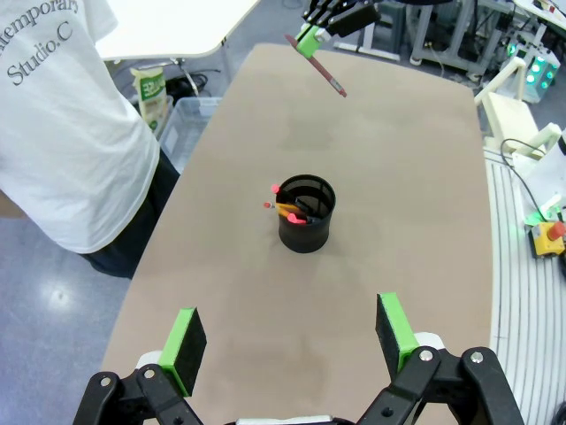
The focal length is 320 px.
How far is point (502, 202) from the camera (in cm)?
69.6
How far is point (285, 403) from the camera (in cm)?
40.2
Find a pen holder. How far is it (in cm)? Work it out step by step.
Pixel: (313, 194)
Opposite edges: (305, 174), (305, 252)
Size in pixels = 252 - 174 = 78 px
Physical size: about 12.1 cm
Distance from the camera = focal length * physical size / size in pixels = 320 * 12.1 / 78 = 49.6 cm
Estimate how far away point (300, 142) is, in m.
0.614
